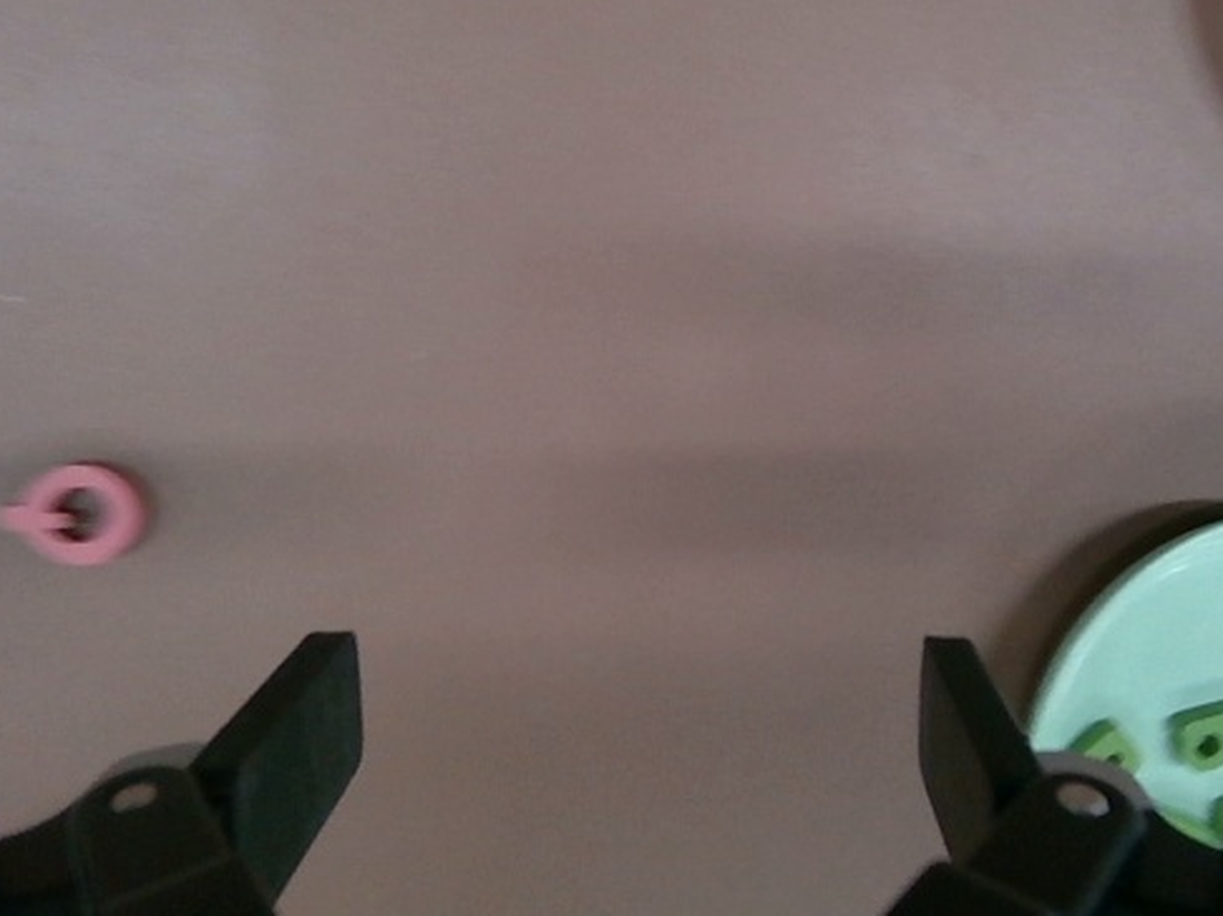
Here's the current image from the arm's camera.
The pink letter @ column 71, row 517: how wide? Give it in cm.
3.6 centimeters
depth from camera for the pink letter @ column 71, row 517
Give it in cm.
31.0 centimeters
